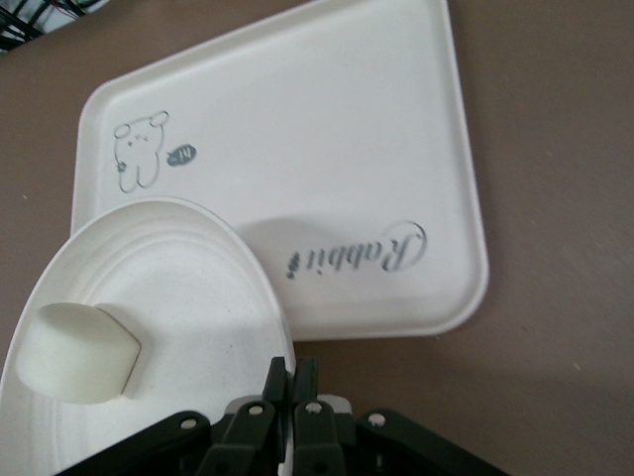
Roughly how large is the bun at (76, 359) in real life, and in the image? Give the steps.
Actual size ≈ 4.8 cm
Edge pixels: (62, 400), (95, 307)
Apparent size = √((95 − 62)² + (400 − 307)²) = 99 px
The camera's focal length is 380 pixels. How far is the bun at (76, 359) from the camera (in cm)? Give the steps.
Depth = focal length × actual size / apparent size = 380 × 4.8 / 99 = 18.4 cm
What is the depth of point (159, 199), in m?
0.190
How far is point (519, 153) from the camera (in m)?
0.206
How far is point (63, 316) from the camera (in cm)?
19.5
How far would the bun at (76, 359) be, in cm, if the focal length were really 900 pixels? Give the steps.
Depth = focal length × actual size / apparent size = 900 × 4.8 / 99 = 43.6 cm
